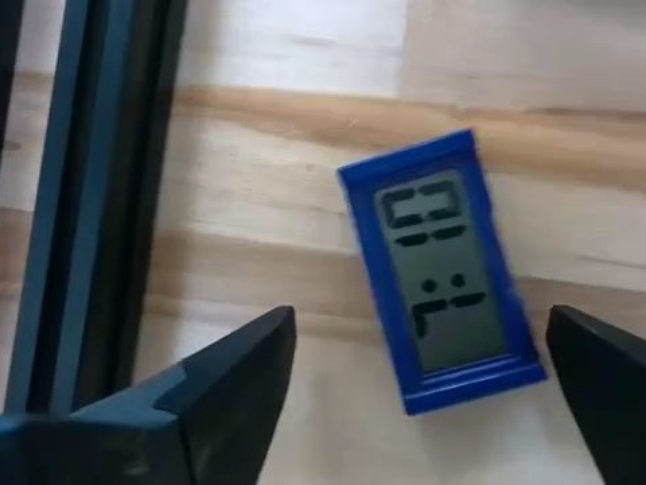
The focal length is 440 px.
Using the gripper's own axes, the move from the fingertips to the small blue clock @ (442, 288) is 0.4 centimetres right, 1.0 centimetres up and 0.1 centimetres back.
